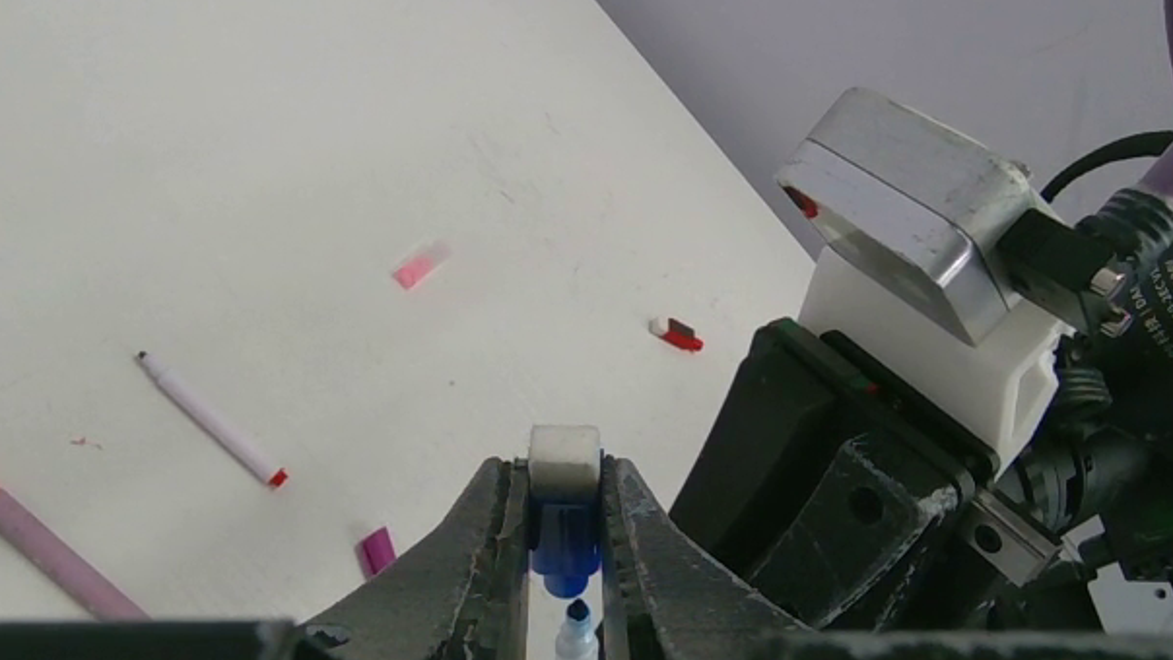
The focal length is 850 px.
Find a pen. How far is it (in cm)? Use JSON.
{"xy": [162, 375], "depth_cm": 38.0}
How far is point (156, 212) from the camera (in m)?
0.42
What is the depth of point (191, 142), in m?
0.45
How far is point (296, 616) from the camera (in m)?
0.37
